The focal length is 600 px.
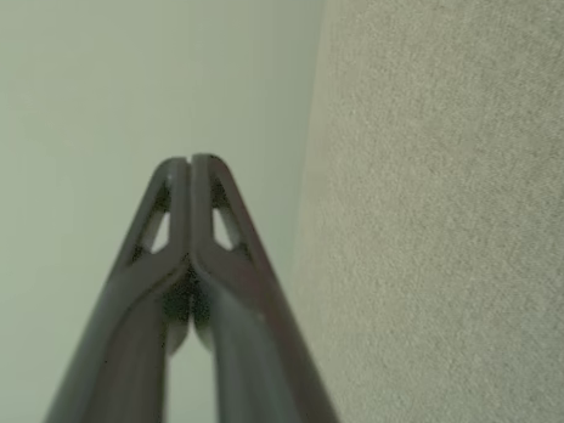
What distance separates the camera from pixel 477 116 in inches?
9.47

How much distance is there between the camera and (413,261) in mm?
304

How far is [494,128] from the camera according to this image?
9.17 inches

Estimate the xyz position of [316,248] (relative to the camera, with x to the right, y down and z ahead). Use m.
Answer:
(0.025, 0.027, 0.482)

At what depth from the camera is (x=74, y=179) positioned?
0.83 metres

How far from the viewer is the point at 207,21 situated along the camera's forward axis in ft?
2.43

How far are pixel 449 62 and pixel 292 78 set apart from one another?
1.909 feet

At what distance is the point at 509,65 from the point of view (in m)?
0.22

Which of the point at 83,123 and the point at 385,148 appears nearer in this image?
the point at 385,148

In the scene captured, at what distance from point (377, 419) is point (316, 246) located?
146mm

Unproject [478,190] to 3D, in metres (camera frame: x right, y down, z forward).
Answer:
(0.074, -0.009, 0.247)

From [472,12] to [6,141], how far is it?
2.264 ft

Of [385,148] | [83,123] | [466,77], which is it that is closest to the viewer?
[466,77]

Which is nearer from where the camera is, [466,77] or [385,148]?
[466,77]

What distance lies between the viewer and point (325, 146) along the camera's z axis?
0.43 metres

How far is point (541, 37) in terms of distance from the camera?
20.2cm

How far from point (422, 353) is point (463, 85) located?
129 millimetres

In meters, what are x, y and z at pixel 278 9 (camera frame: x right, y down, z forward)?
(-0.002, -0.260, 0.758)

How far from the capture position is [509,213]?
0.754 feet

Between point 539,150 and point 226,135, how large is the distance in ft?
2.18

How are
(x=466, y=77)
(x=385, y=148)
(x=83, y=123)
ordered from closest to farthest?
(x=466, y=77) < (x=385, y=148) < (x=83, y=123)

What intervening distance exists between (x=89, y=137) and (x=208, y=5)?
0.24 meters
